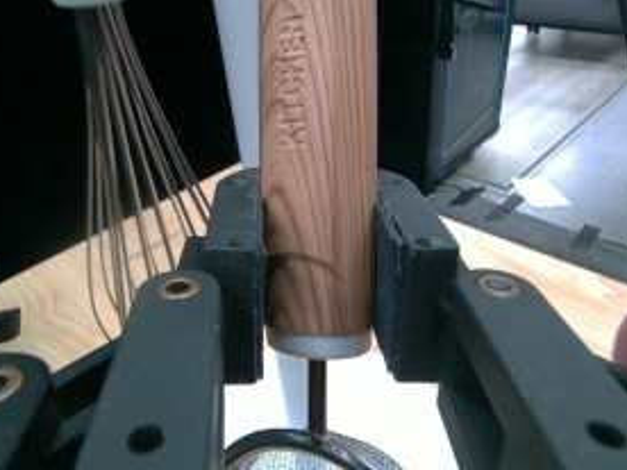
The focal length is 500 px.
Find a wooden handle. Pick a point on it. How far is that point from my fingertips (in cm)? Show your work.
Where the fingertips would meet: pixel (321, 225), depth ≈ 11.2 cm
Wooden handle: pixel (319, 10), depth ≈ 8.9 cm
Forward = object depth − fingertip depth = 8.9 − 11.2 = -2.3 cm
Right of the fingertips ≈ -0.2 cm
Down from the fingertips ≈ -4.0 cm
Straight-line distance = √(forward² + right² + down²) = √((-2.3)² + (-0.2)² + (-4.0)²) = 4.6 cm
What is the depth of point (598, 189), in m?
1.75
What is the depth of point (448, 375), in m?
0.08
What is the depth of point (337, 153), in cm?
9.0
